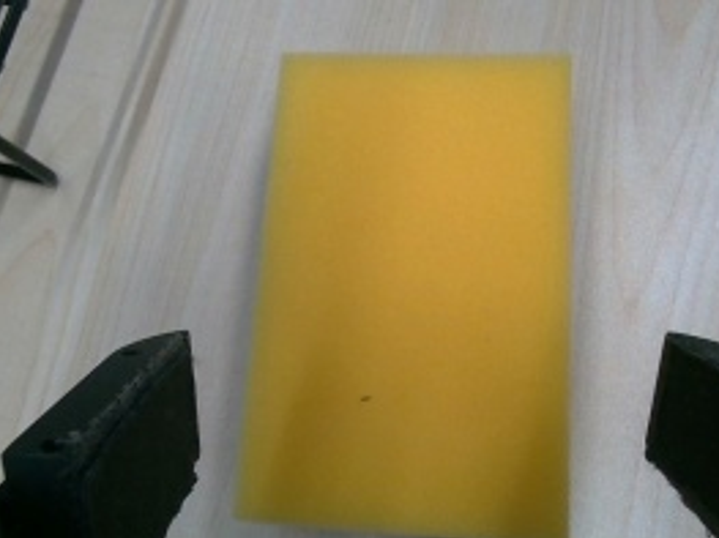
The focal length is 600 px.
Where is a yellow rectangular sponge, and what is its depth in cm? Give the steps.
Pixel: (416, 279)
Endpoints: (402, 534), (410, 56)
Size in pixels = √((410 - 402)² + (534 - 56)²) = 478 px
Real size ≈ 10.7 cm
Distance = focal length · real size / size in pixels = 600 · 10.7 / 478 = 13.4 cm
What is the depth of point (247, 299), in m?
0.17
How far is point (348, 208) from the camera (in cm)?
13.3
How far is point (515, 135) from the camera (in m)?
0.13
